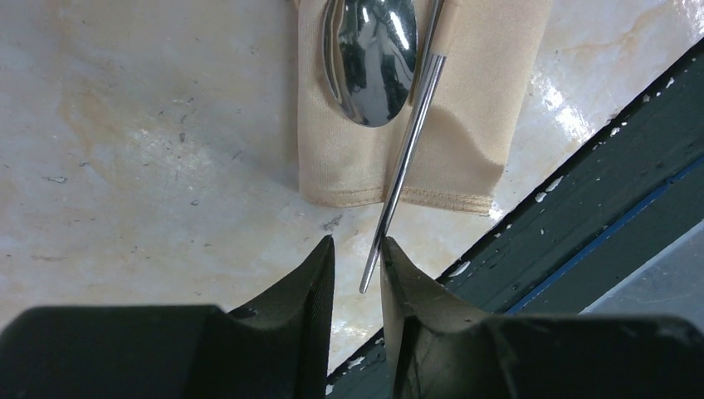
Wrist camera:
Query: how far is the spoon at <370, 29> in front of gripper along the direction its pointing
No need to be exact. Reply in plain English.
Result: 27 millimeters ahead.
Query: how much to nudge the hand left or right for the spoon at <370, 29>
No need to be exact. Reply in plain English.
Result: It comes to 4 millimeters right.
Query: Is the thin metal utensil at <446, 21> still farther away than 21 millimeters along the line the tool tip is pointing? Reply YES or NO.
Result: YES
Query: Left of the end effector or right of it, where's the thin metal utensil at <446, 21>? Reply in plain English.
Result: It's right for the thin metal utensil at <446, 21>.
